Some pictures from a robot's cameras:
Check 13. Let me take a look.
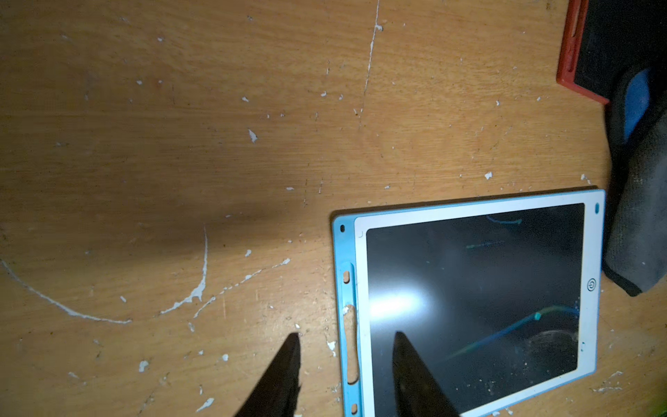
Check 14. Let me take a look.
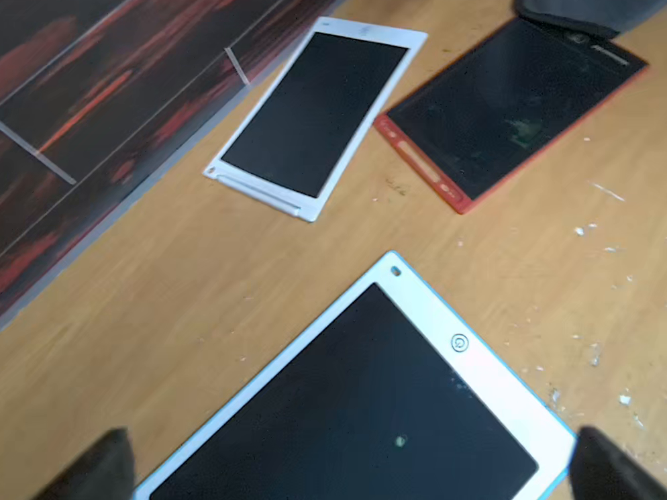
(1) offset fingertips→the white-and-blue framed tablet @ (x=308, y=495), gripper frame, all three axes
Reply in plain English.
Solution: The end effector reaches the white-and-blue framed tablet @ (x=308, y=495) with its fingertips after moving 0.022 m left, 0.224 m down and 0.125 m forward.
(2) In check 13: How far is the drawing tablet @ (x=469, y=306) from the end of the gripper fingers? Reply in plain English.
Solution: From the fingertips, the distance to the drawing tablet @ (x=469, y=306) comes to 0.159 m.
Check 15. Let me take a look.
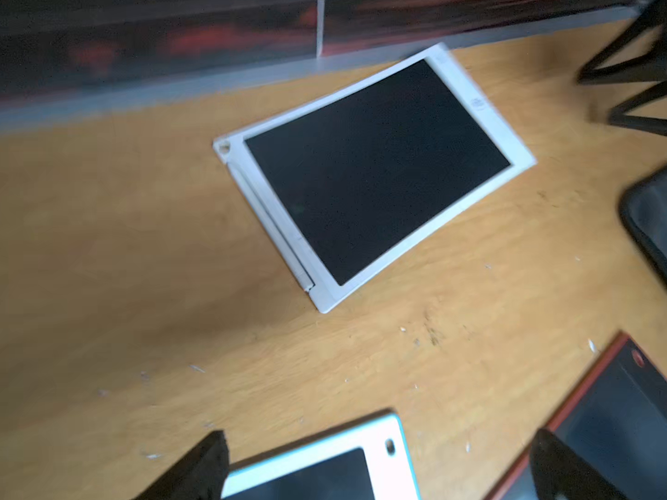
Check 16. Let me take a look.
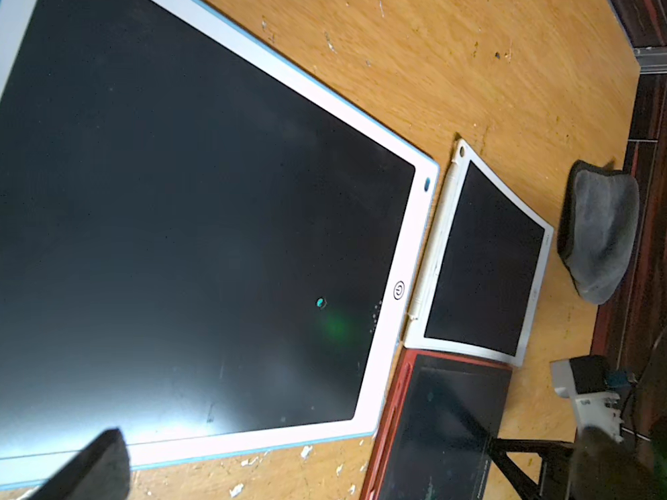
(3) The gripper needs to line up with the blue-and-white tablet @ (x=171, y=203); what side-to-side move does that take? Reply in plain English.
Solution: The lateral offset of the blue-and-white tablet @ (x=171, y=203) from the gripper fingertips is 0.075 m left.
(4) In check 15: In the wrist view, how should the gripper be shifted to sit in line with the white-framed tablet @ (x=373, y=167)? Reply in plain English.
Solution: The planar move that aligns the end effector with the white-framed tablet @ (x=373, y=167) is 0.002 m right and 0.040 m up.
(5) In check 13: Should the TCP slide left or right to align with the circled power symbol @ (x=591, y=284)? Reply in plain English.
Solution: The lateral correction needed for the circled power symbol @ (x=591, y=284) is to the right.
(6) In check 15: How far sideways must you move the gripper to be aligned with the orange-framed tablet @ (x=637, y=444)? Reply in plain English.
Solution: Lining my fingers up with the orange-framed tablet @ (x=637, y=444) takes a sideways move of 0.208 m right.
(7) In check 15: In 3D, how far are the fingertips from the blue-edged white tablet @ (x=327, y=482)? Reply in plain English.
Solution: The blue-edged white tablet @ (x=327, y=482) is located 0.130 m from the end effector's fingertips.
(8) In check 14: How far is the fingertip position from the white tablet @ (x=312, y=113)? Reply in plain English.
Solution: From the fingertips, the distance to the white tablet @ (x=312, y=113) comes to 0.427 m.
